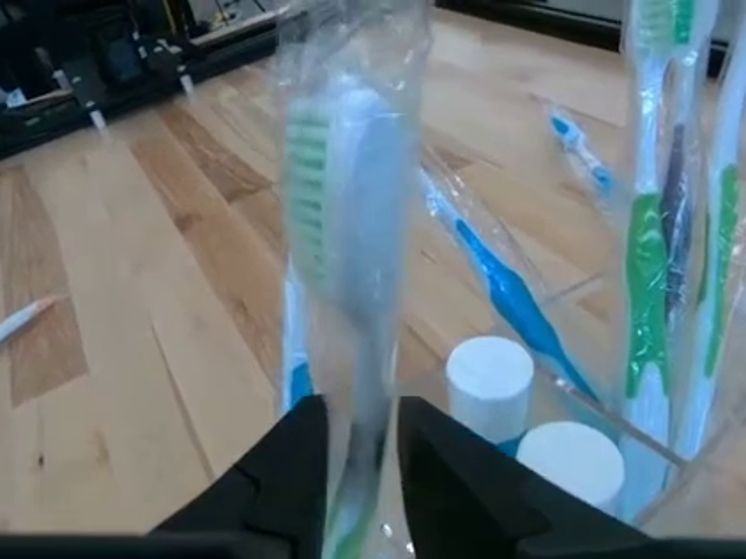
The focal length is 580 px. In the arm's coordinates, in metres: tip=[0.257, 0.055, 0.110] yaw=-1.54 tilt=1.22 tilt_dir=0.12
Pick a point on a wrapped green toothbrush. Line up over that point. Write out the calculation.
Wrapped green toothbrush: at (349, 168)
Going straight down, the gripper lands at: (363, 418)
Error right in the image ≈ 0.006 m (measured parallel to the ground, though from here the point appears left of the landing spot)
Error up in the image ≈ 0.010 m
Image right, in the arm's axes = (cos(yaw), sin(yaw)) = (cos(-1.54), sin(-1.54)) = (0.031, -1.000)
Image up, in the arm's axes = (-sin(yaw), cos(yaw)) = (1.000, 0.031)
Move = error right * image right + error up * image up = 0.006 * (0.031, -1.000) + 0.010 * (1.000, 0.031) = (0.010, -0.006) m
New position = tip + move = (0.257, 0.055) + (0.010, -0.006) = (0.267, 0.049) m
Distance to move = sqrt(0.010^2 + (-0.006)^2) = 0.012 m
Already lined up (within 0.02 m)? 0.012 < 0.02, so yes
